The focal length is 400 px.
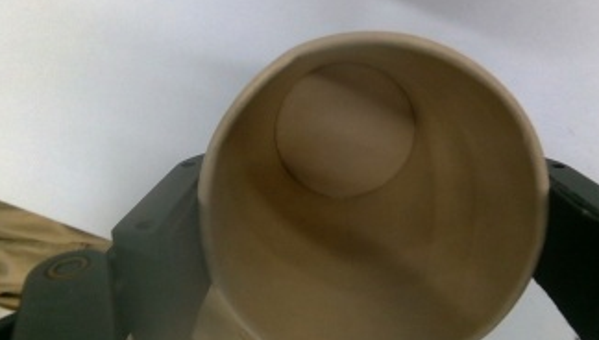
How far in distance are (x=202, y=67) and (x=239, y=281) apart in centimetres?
18.0

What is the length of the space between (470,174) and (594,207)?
29 millimetres

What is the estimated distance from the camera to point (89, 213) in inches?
10.69

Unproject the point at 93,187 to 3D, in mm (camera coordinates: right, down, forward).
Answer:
(-130, 11, 265)

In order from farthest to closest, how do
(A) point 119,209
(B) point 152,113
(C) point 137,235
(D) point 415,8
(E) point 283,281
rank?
1. (A) point 119,209
2. (B) point 152,113
3. (D) point 415,8
4. (E) point 283,281
5. (C) point 137,235

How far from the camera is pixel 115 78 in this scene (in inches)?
9.44

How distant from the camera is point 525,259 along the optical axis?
2.78 inches

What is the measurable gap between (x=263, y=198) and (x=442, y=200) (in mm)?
47

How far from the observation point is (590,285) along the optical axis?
66mm

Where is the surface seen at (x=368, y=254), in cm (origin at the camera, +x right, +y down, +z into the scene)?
(1.9, 2.2, 10.6)

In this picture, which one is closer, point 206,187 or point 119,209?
point 206,187

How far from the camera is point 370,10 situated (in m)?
0.216

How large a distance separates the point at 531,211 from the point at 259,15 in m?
0.189

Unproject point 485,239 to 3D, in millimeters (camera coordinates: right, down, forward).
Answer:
(39, 15, 83)

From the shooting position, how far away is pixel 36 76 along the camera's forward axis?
0.243 meters

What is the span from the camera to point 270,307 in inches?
3.25

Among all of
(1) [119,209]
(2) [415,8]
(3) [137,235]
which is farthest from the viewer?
(1) [119,209]

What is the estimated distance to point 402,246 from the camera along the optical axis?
0.103 m

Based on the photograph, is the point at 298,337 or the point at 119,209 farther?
the point at 119,209

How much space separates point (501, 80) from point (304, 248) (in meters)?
0.183

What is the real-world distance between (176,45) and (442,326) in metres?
0.208

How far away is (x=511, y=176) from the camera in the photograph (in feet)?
0.250

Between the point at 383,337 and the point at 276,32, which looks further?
the point at 276,32
